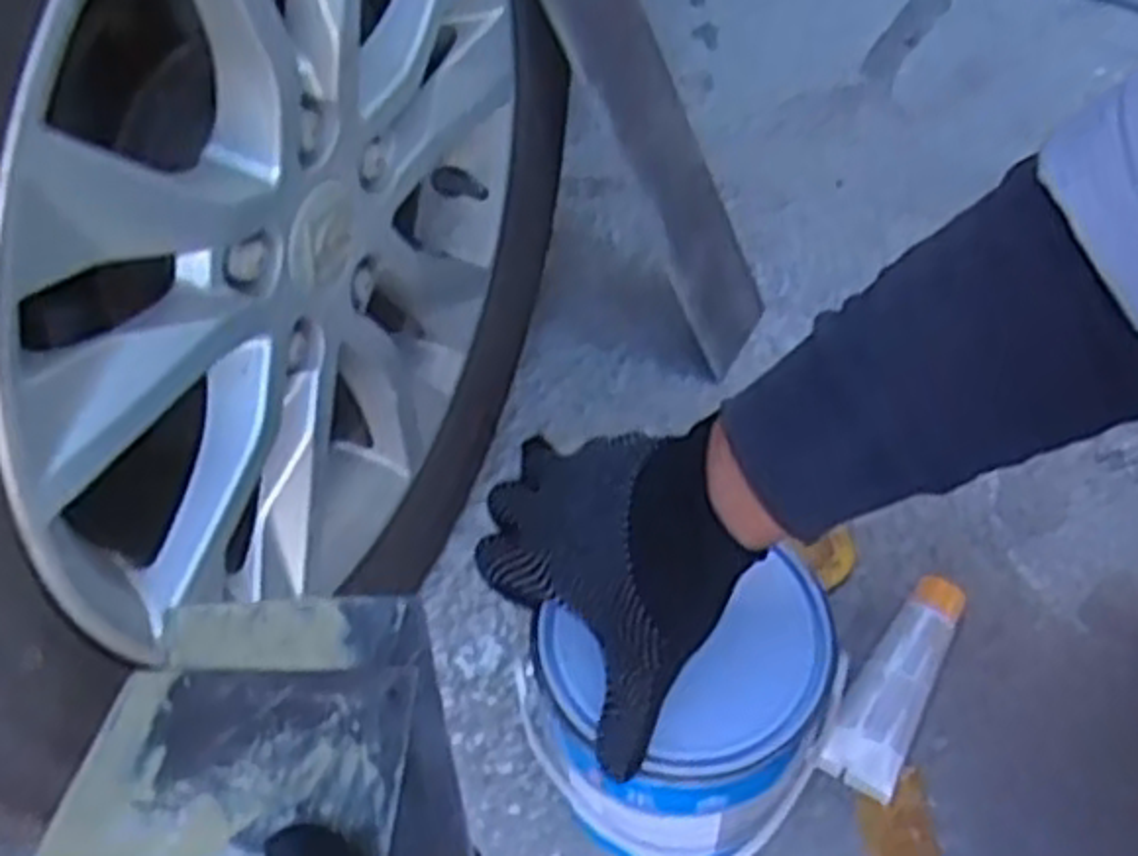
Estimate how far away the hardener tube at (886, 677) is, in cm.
74.2
